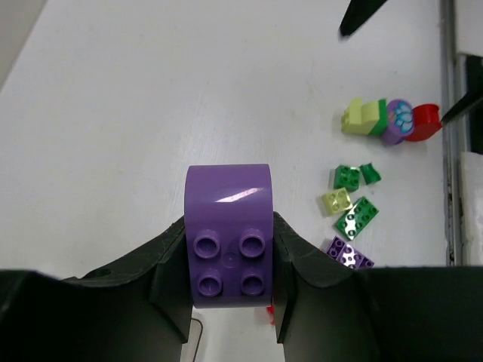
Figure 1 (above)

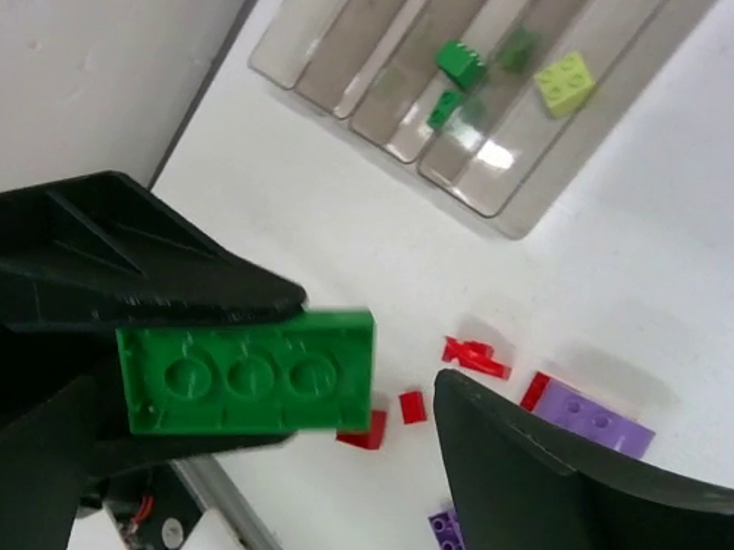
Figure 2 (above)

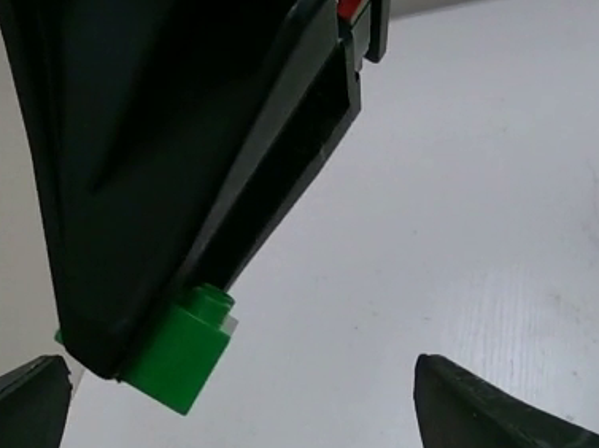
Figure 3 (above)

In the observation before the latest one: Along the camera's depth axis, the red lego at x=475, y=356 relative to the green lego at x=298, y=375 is farther.
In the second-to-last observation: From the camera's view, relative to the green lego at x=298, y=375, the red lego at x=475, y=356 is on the right.
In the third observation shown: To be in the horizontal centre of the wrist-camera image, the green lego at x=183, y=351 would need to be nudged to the right.
